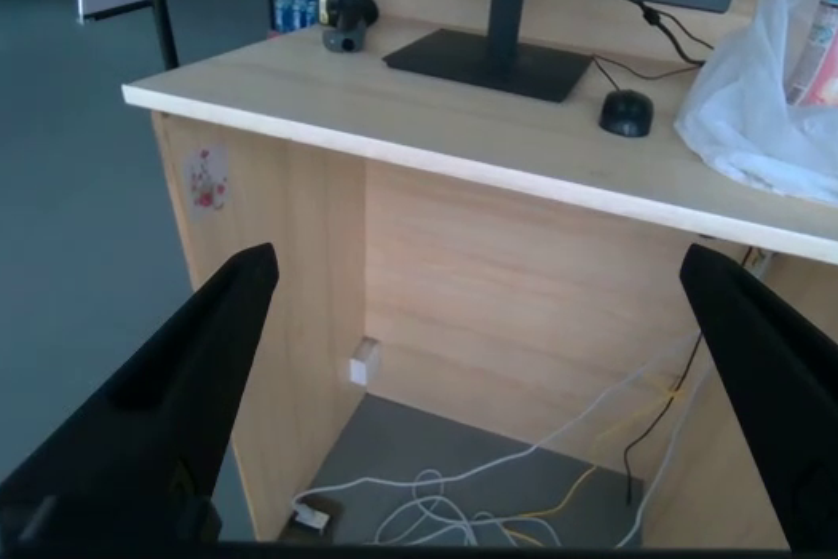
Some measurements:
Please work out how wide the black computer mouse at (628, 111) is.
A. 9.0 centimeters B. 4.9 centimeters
B. 4.9 centimeters
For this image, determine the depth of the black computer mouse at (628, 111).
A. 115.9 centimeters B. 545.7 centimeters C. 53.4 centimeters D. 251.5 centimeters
C. 53.4 centimeters
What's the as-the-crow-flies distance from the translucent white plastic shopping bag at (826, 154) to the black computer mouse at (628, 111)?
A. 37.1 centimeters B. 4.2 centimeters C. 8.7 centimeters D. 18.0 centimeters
D. 18.0 centimeters
